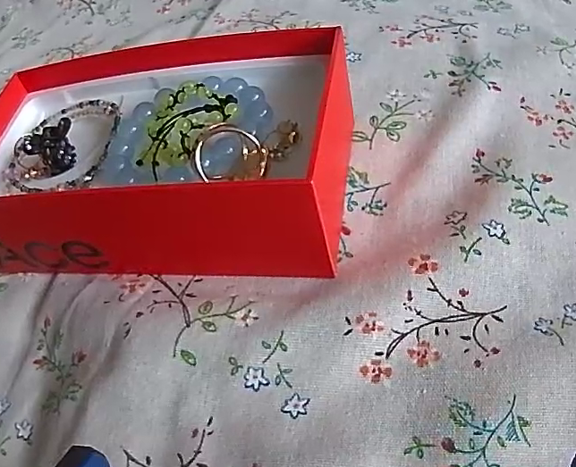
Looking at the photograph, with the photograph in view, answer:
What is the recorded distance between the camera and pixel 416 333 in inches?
7.72

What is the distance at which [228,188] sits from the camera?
180mm

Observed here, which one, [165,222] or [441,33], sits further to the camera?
[441,33]

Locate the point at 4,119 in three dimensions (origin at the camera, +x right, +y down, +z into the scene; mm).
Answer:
(-149, -63, 259)

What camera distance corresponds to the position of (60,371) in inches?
8.45

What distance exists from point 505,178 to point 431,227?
4.3 centimetres

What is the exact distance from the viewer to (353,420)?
0.597ft

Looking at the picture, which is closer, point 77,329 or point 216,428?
point 216,428

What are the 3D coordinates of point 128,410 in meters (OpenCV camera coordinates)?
(-0.061, 0.065, 0.193)

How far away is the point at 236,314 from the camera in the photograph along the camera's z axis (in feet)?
0.679

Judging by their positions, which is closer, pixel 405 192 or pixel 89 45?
pixel 405 192

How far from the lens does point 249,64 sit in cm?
24.0

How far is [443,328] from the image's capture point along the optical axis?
0.643 feet

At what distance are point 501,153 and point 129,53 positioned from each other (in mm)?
182

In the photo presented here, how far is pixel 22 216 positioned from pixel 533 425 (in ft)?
0.695

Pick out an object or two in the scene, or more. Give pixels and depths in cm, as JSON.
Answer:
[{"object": "red box", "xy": [159, 236], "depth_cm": 20.9}]

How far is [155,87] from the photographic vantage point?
25.5cm
